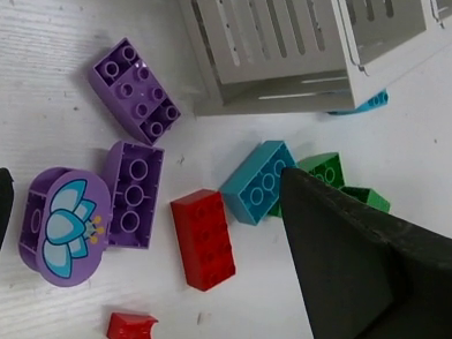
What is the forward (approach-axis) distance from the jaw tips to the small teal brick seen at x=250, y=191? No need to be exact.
9 centimetres.

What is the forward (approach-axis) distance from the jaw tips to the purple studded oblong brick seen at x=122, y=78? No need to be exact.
12 centimetres.

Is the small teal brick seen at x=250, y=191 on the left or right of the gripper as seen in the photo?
Right.

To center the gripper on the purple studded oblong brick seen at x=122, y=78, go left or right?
Left.

